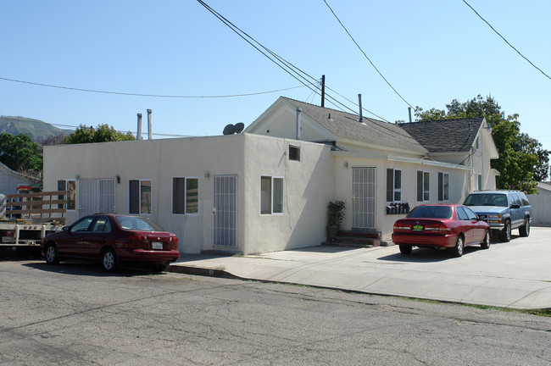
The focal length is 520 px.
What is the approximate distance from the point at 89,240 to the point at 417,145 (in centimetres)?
1972

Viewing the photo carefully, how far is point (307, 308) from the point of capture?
8.85 m

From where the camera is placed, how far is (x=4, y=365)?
5.61 m

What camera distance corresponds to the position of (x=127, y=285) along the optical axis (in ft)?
35.9

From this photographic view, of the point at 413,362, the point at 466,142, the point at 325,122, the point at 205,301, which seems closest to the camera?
the point at 413,362

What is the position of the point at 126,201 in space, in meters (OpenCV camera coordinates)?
(-5.22, 0.64, 18.31)

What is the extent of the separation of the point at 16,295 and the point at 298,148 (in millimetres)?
10562

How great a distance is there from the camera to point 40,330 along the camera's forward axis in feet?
22.9

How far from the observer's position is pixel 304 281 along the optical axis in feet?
38.3

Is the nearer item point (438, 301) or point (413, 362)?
point (413, 362)

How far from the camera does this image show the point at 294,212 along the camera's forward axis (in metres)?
17.6

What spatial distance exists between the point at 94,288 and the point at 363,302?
17.2 ft

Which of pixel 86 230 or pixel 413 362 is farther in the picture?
pixel 86 230

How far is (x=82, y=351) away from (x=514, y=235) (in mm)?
20531

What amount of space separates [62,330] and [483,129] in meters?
28.5

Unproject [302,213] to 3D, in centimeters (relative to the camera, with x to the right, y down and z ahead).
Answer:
(92, 106, 1792)

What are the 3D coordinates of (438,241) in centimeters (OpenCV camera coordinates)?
(449, 160, 1435)

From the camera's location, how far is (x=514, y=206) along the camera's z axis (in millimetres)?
19953

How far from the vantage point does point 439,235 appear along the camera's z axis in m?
14.4

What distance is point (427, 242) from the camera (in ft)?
47.8

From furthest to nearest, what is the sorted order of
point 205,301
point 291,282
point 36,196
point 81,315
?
point 36,196, point 291,282, point 205,301, point 81,315

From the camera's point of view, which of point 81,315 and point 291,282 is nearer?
point 81,315

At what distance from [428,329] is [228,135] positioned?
9949mm
